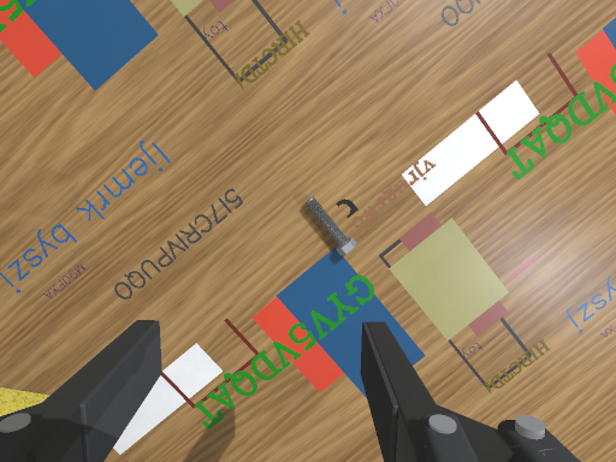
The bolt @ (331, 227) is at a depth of 21cm.
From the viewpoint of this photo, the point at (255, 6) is 20cm away.
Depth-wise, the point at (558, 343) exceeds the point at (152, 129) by 3cm.
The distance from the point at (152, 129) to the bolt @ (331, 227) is 10cm.
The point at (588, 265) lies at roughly 23cm from the camera.
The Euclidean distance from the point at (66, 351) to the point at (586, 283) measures 29cm.
